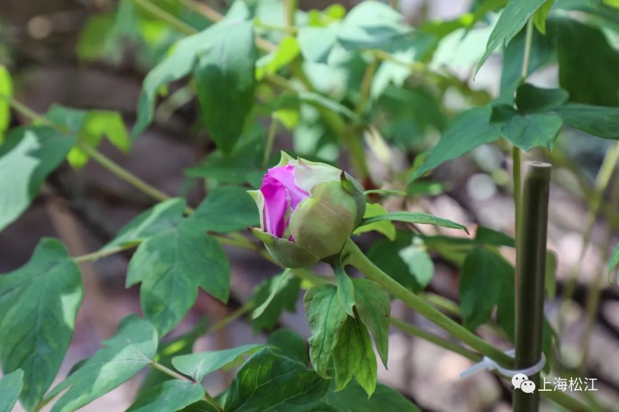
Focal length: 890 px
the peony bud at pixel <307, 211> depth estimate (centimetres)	32.4
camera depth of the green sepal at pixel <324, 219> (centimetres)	32.6
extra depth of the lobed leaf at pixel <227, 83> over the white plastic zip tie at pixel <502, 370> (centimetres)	11.4
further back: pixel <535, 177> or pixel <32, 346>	pixel <32, 346>
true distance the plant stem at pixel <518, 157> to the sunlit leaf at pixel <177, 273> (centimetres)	17.2
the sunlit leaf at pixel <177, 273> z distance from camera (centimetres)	43.2
